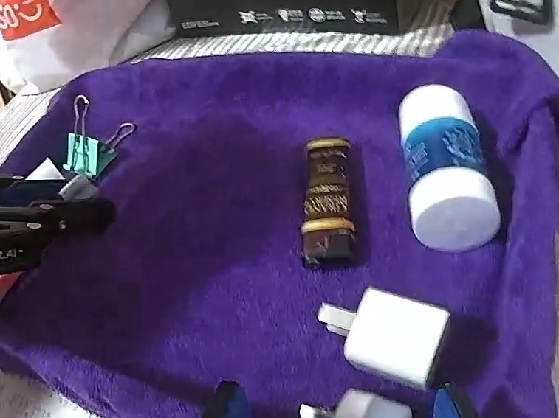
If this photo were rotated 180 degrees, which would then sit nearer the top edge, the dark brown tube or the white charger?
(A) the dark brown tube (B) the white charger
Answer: (B) the white charger
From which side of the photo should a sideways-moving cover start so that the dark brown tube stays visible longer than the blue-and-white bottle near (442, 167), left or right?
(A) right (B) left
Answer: (A) right
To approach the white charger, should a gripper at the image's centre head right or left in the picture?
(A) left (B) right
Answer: (B) right
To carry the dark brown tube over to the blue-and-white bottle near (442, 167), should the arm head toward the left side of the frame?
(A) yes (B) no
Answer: (B) no
